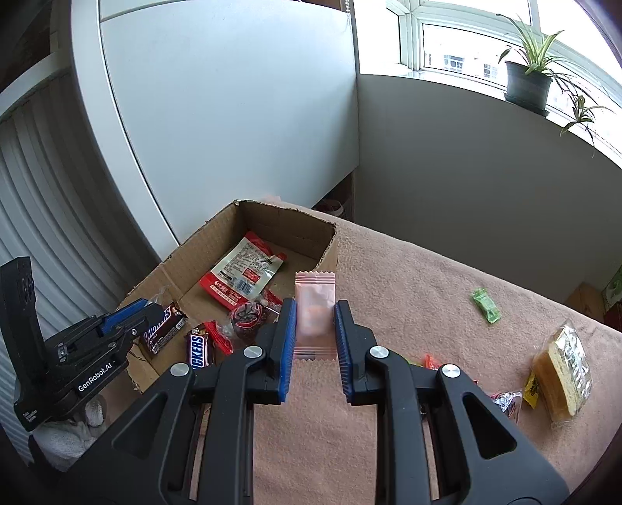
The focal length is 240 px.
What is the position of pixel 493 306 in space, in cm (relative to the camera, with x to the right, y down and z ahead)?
(22.2, 7.5, 22.5)

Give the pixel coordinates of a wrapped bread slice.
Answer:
(564, 375)

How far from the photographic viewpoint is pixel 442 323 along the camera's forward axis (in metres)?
0.229

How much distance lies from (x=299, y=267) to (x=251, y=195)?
0.206m

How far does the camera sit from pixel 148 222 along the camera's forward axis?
0.273 meters

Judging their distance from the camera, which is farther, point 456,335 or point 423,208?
point 423,208

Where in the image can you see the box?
(329, 241)

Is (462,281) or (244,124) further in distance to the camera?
(244,124)

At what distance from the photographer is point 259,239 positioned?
0.322 m

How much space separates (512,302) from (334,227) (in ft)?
0.851

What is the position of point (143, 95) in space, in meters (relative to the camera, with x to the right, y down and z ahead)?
(-0.212, -0.189, 0.199)

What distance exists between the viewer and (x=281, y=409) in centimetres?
18.5

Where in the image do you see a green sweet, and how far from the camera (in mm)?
(485, 306), 228 mm

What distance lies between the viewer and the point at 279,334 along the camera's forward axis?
87 mm

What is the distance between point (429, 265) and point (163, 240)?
374mm

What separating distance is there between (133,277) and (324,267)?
1.338 feet

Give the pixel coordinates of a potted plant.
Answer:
(529,78)

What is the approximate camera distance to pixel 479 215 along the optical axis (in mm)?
611

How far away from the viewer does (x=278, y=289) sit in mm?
283

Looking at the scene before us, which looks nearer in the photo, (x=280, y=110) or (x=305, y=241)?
(x=305, y=241)

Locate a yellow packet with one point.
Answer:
[532,389]

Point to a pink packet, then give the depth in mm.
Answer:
(315, 311), 118 mm

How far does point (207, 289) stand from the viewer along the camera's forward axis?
281 millimetres
